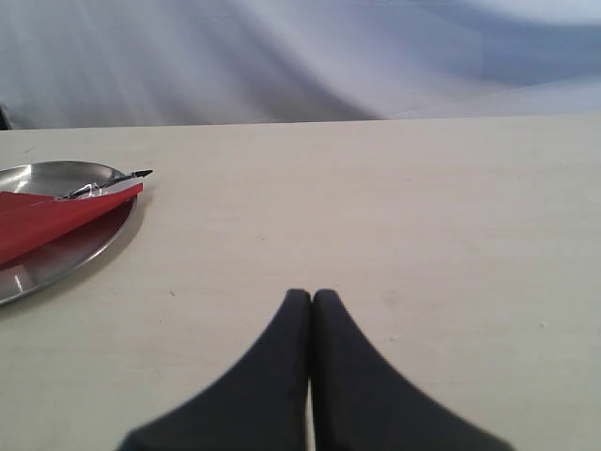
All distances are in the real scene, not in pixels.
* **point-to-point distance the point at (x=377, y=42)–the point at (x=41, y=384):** 64.2 cm.
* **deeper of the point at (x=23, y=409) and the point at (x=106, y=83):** The point at (x=106, y=83).
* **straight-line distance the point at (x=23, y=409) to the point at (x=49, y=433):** 2.9 cm.
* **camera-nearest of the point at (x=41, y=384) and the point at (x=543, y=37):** The point at (x=41, y=384).
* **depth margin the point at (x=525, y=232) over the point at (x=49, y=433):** 13.5 cm.
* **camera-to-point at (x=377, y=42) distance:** 73.8 cm.
